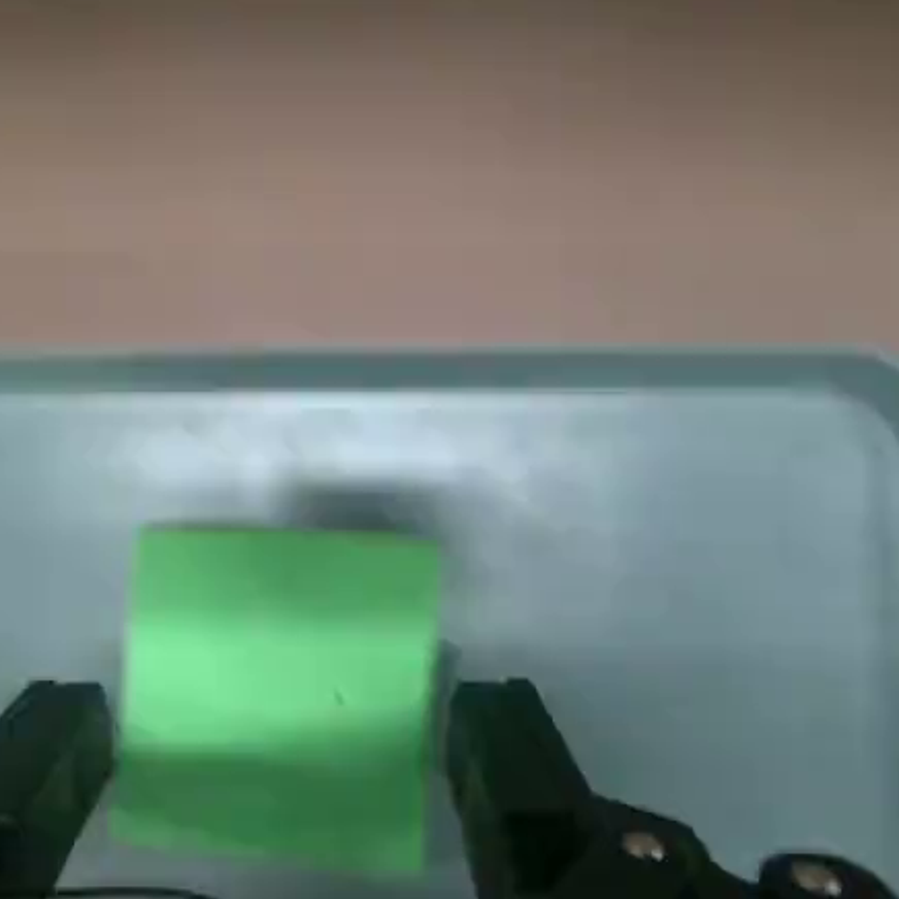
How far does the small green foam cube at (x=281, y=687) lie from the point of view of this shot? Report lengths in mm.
~148 millimeters.
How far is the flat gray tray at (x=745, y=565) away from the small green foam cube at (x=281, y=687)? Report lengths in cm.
~13.4 centimeters.
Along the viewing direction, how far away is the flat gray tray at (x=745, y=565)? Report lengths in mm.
~210 millimeters.
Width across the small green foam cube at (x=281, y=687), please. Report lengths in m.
~0.058 meters.
